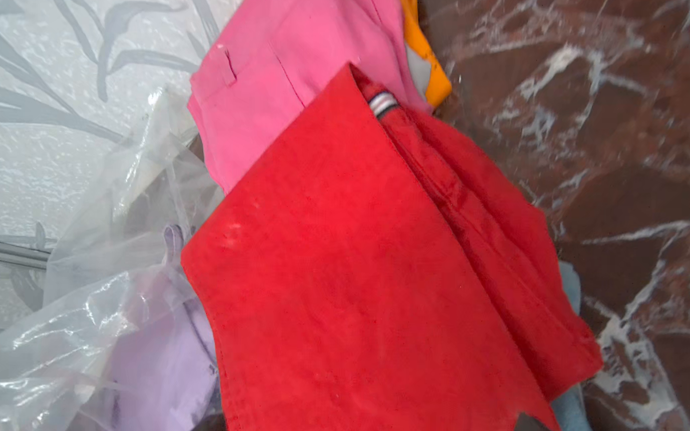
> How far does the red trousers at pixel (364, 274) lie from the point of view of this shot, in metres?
0.220
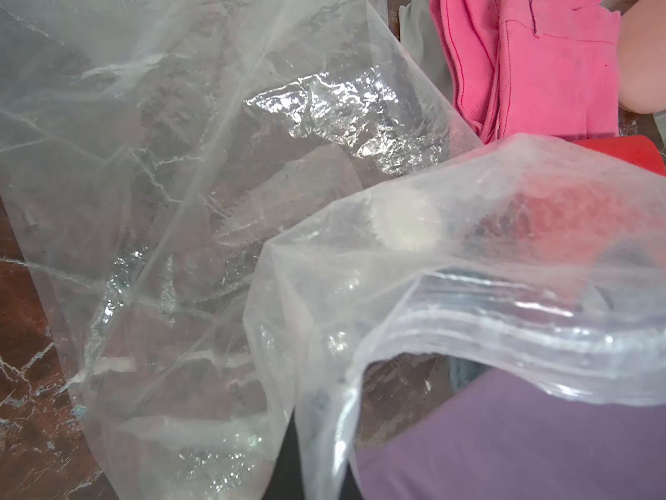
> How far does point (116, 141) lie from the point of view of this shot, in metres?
0.255
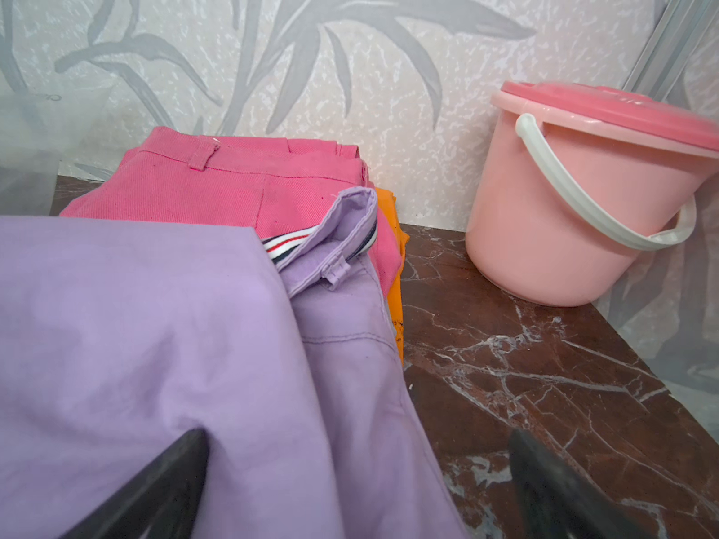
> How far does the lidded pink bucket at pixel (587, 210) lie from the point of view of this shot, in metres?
0.257
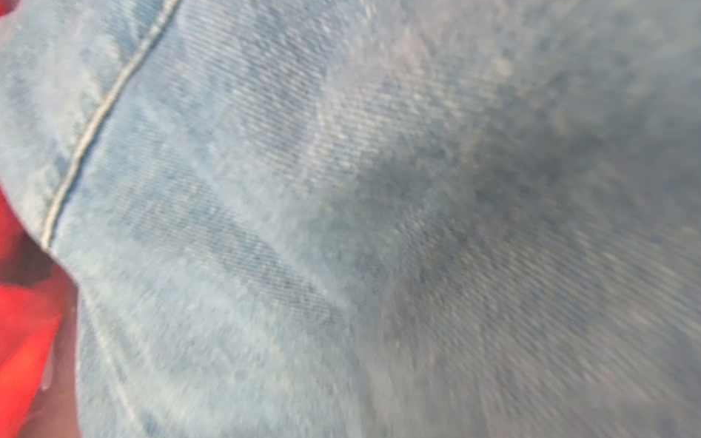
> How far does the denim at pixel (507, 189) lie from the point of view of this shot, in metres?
0.091
